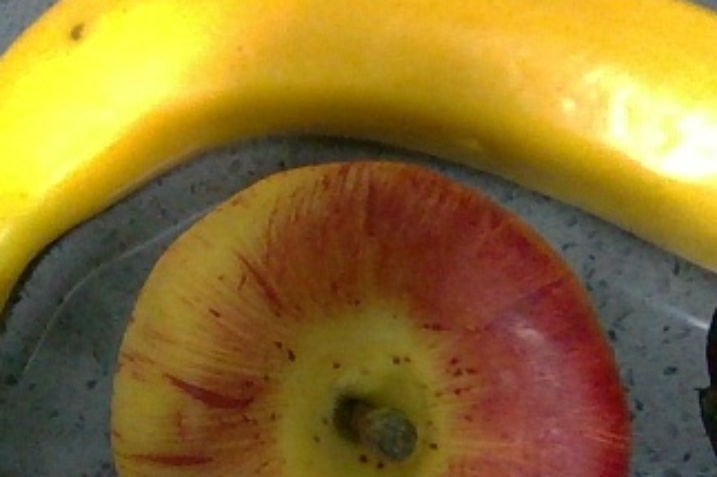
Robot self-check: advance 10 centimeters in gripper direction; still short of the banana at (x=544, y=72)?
no
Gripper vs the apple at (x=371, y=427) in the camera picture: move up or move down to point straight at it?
down
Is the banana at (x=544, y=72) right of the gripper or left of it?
right
